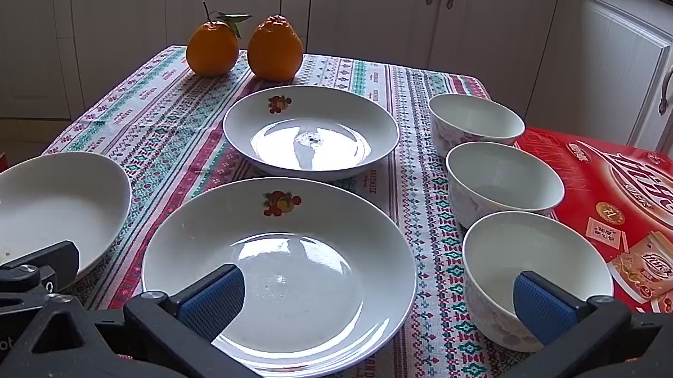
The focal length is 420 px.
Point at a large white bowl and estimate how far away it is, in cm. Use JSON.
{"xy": [317, 132], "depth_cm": 46.5}
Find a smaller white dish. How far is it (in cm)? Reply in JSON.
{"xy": [489, 178], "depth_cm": 39.6}
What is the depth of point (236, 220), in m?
0.314
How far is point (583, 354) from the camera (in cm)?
6.5
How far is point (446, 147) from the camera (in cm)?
43.4
